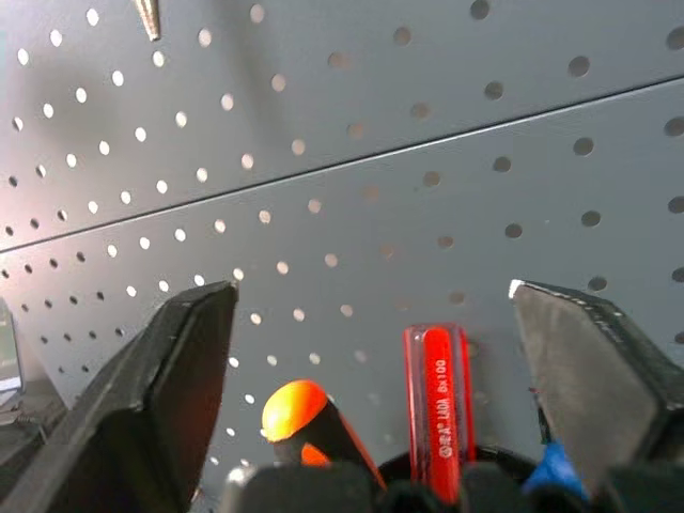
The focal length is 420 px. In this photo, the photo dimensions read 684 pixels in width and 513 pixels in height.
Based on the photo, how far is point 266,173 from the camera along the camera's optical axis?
8.17 inches

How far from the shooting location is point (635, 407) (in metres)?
0.065

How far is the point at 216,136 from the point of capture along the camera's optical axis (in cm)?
20.5

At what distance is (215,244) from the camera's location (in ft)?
0.769

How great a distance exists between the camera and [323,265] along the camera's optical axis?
224mm

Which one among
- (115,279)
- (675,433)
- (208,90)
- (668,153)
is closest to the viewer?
(675,433)

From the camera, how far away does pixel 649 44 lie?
146 millimetres

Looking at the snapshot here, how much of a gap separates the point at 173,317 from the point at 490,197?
0.150 meters

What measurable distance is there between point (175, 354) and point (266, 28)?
160 millimetres

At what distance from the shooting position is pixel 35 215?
0.269 m

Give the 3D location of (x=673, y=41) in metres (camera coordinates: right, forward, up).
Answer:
(0.116, 0.144, 0.076)

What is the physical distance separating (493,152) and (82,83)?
0.677ft

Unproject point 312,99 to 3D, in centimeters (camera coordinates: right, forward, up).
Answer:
(-1.2, 18.6, 7.1)

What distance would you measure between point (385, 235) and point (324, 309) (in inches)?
2.25

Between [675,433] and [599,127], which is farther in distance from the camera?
[599,127]

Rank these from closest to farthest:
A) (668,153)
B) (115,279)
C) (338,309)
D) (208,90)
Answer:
(668,153) < (208,90) < (338,309) < (115,279)

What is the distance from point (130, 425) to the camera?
6.0 cm

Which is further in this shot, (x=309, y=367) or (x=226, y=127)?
(x=309, y=367)

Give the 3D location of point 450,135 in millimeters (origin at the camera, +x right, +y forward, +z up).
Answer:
(47, 178, 53)

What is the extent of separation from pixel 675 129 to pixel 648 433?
14.4 centimetres

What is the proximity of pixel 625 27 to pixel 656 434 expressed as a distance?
0.482ft

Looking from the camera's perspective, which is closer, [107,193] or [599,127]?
[599,127]

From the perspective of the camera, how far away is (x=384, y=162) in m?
0.191
